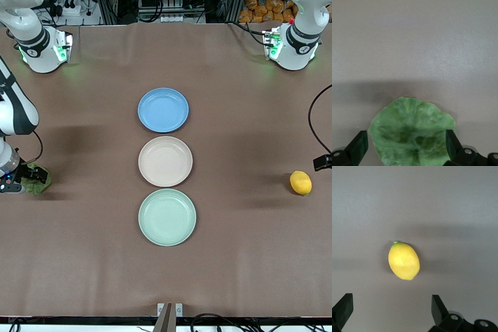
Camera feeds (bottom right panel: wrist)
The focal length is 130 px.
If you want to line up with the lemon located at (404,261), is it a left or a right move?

Right

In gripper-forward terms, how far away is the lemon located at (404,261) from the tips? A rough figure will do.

13 centimeters

